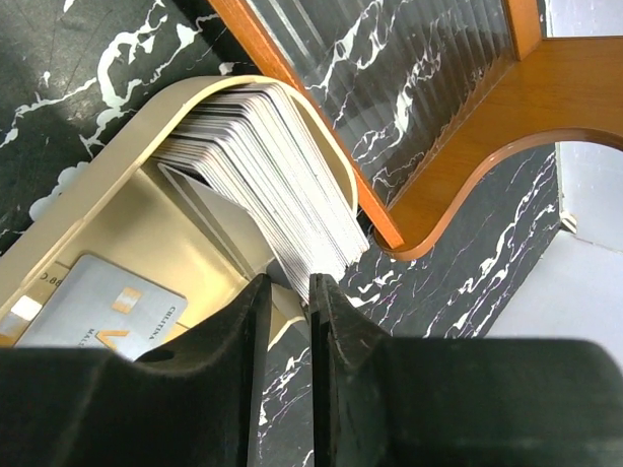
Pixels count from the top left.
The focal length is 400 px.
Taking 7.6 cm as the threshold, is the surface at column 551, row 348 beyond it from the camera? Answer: no
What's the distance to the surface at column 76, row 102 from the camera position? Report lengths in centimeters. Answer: approximately 14.2 cm
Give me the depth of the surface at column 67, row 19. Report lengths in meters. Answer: approximately 0.133 m
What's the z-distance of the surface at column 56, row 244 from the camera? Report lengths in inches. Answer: approximately 4.6 in
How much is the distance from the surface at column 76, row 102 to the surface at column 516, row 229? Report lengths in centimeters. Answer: approximately 41.0 cm
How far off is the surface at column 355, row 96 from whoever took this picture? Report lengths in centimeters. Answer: approximately 22.2 cm
